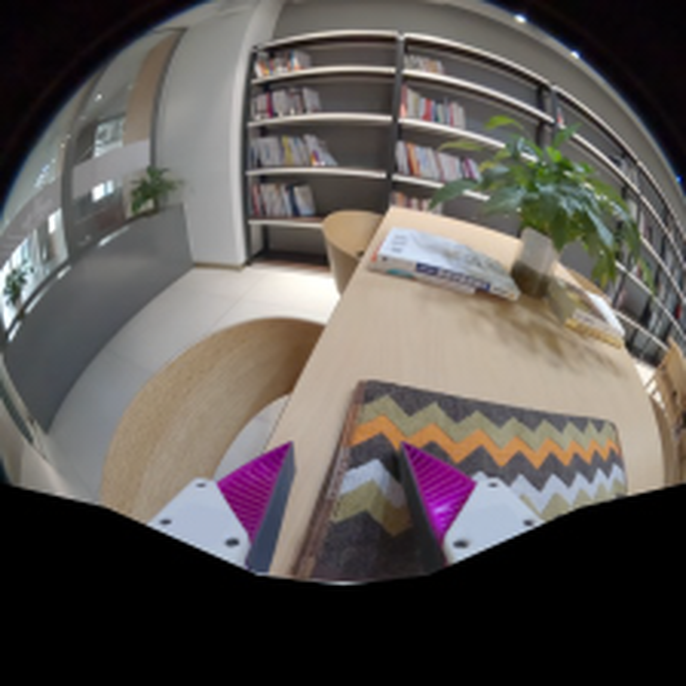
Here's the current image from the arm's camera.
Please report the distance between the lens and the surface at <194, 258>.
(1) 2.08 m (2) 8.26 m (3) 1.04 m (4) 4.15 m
1
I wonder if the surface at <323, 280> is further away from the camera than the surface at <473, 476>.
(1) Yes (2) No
1
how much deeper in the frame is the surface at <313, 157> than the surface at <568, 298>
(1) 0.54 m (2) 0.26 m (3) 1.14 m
3
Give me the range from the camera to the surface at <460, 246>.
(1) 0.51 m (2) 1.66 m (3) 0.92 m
1
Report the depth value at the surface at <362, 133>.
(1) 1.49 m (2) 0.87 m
1
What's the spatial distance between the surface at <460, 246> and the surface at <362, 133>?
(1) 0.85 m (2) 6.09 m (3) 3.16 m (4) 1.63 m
4
